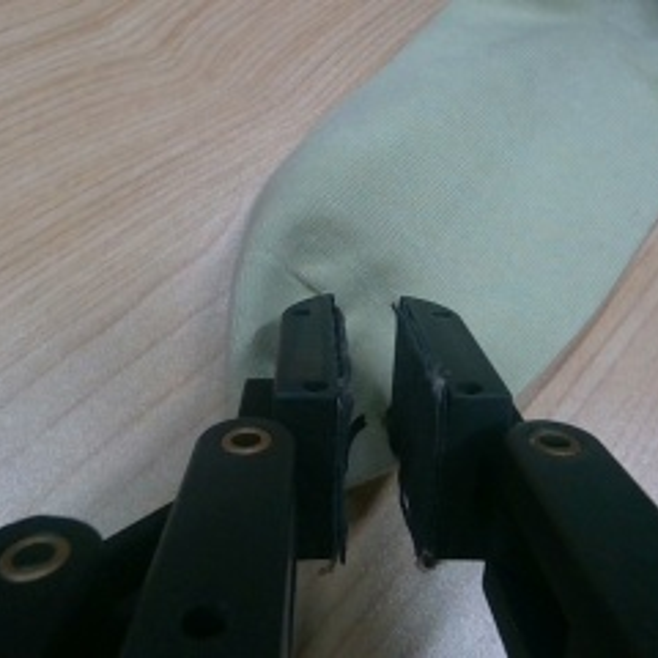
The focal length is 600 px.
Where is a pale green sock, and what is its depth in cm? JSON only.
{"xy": [472, 193], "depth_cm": 12.1}
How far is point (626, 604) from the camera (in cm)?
4.9
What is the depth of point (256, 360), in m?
0.100
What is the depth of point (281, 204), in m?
0.107
